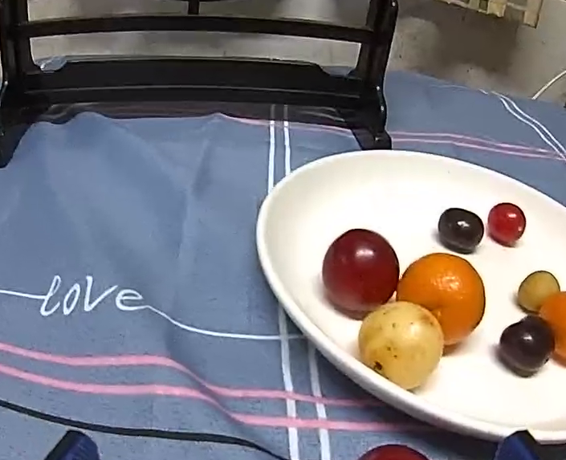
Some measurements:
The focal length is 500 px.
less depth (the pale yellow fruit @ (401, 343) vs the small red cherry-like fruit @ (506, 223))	pale yellow fruit
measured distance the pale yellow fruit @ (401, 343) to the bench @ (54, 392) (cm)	16
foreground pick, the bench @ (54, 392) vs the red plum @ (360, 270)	bench
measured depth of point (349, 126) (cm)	49
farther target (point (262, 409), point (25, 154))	point (25, 154)
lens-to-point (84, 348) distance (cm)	22
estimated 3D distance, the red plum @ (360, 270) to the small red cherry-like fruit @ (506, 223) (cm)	15
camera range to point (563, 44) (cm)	103
